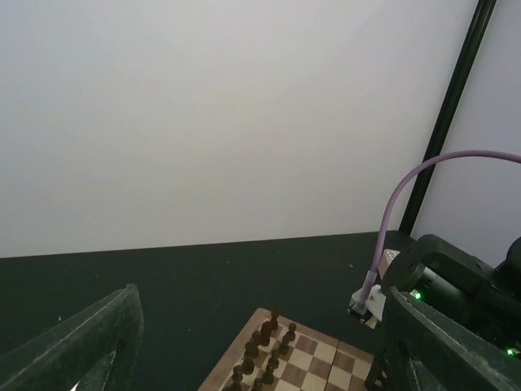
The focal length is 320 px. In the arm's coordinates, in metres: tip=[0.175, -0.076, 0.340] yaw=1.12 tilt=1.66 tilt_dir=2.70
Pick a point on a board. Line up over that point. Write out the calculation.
Board: pixel (319, 362)
Spot straight below the gripper: below the picture
Offset right in the picture ~ 0.130 m
Offset up in the picture ~ 0.271 m
Picture right, in the arm's axes = (cos(yaw), sin(yaw)) = (cos(1.12), sin(1.12)) = (0.436, 0.900)
Picture up, in the arm's axes = (-sin(yaw), cos(yaw)) = (-0.900, 0.436)
Move = offset right * picture right + offset up * picture up = 0.130 * (0.436, 0.900) + 0.271 * (-0.900, 0.436) = (-0.187, 0.235) m
Target = tip + move = (0.175, -0.076) + (-0.187, 0.235) = (-0.012, 0.159) m
Length of the move = sqrt((-0.187)**2 + 0.235**2) = 0.300 m
Lined up before moving (within 0.02 m)? 0.300 >= 0.02, so no
